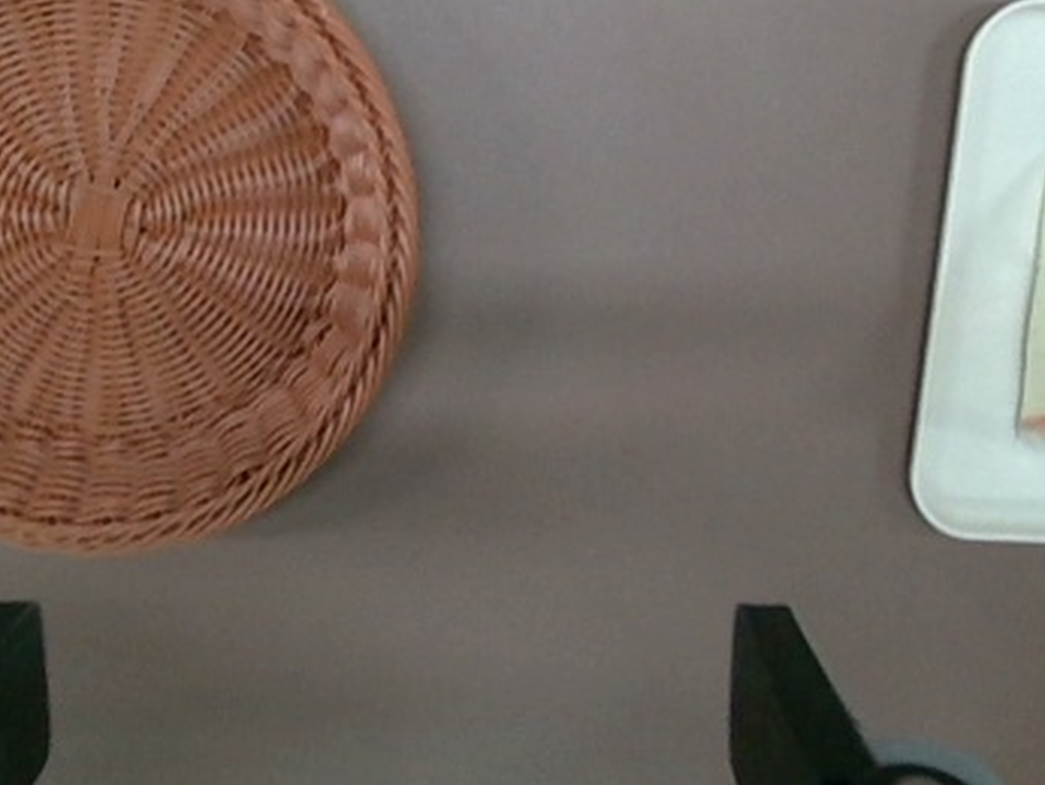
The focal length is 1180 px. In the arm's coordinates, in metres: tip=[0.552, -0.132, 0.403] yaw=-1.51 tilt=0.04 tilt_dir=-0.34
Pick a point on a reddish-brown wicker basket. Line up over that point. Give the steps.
Reddish-brown wicker basket: pixel (77, 188)
Spot straight below the gripper: (442, 249)
Offset right in the picture ≈ -0.168 m
Offset up in the picture ≈ 0.033 m
Picture right, in the arm's axes = (cos(yaw), sin(yaw)) = (cos(-1.51), sin(-1.51)) = (0.061, -0.998)
Picture up, in the arm's axes = (-sin(yaw), cos(yaw)) = (0.998, 0.061)
Move = offset right × picture right + offset up × picture up = -0.168 × (0.061, -0.998) + 0.033 × (0.998, 0.061) = (0.023, 0.170) m
Goal = tip + move = (0.552, -0.132) + (0.023, 0.170) = (0.575, 0.038) m
Distance to move = √(0.023² + 0.170²) = 0.172 m
Already lined up (within 0.02 m)? 0.172 ≥ 0.02, so no
